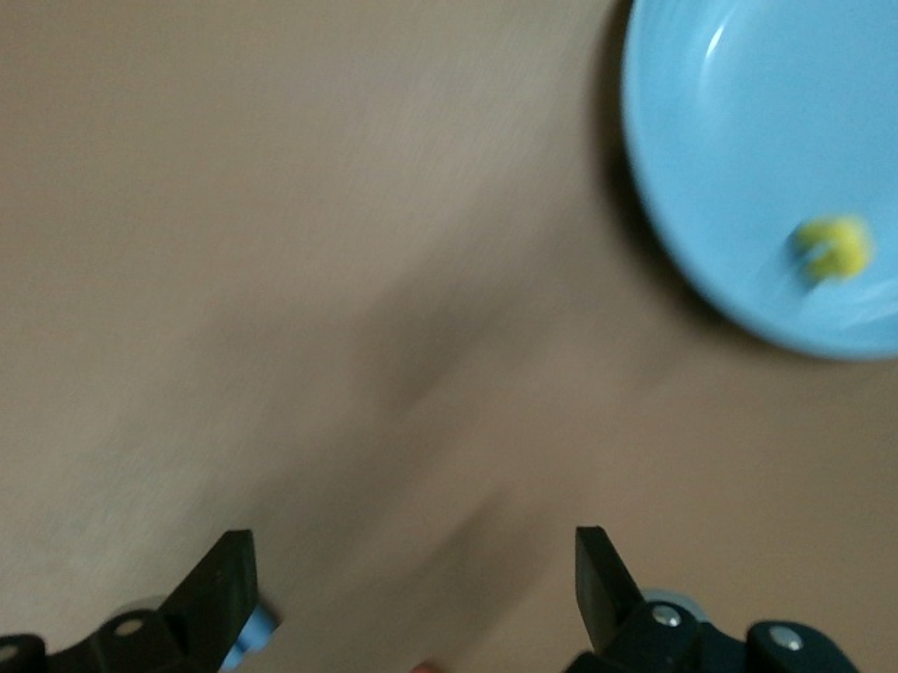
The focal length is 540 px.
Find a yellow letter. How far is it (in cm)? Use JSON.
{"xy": [831, 244], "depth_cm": 20.0}
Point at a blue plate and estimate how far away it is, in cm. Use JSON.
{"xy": [756, 156], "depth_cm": 21.2}
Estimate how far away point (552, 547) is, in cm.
23.2
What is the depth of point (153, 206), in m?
0.201
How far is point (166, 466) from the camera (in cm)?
21.5
